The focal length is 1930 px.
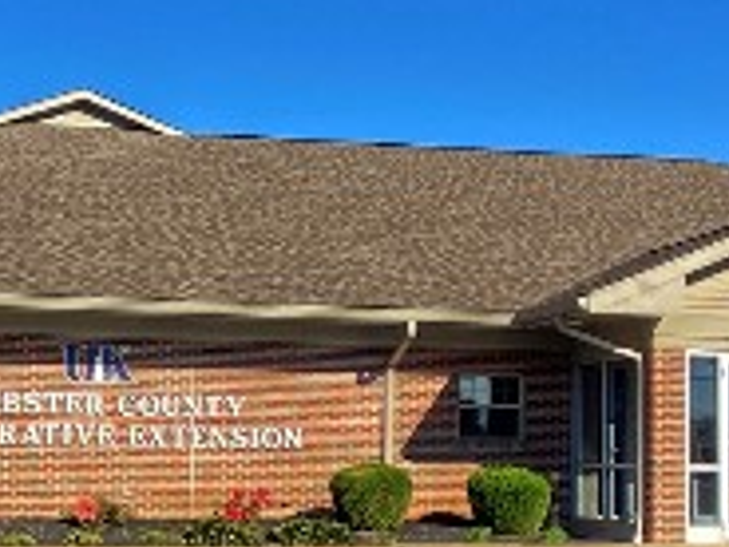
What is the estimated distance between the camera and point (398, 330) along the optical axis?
72.2 ft

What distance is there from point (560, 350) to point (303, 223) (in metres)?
3.92

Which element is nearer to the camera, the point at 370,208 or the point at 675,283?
the point at 675,283

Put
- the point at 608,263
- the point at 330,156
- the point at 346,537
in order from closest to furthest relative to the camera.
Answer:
the point at 346,537 < the point at 608,263 < the point at 330,156

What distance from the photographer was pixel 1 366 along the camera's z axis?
2133cm

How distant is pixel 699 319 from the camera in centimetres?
2062

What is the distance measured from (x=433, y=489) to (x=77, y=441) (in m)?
4.16

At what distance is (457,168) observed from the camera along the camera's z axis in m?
28.8

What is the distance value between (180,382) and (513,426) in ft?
13.2

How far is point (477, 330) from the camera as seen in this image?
2234 cm

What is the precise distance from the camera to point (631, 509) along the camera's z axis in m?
21.2

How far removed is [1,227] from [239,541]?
5.51 m

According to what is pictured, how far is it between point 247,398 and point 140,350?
52.7 inches

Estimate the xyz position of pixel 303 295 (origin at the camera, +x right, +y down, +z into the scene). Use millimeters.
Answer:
(-692, 243, 21702)

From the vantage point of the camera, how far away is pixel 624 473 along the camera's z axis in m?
21.5

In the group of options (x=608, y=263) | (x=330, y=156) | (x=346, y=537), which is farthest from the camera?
(x=330, y=156)

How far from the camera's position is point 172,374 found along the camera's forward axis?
2184 centimetres

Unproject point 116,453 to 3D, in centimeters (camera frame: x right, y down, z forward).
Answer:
(-277, 201, 2160)

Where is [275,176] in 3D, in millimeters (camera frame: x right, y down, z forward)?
(-1250, -1361, 26992)

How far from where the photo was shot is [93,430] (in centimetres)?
2158

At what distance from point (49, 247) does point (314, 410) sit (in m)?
3.60

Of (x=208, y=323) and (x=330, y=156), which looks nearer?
(x=208, y=323)

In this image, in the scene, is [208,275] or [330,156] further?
[330,156]
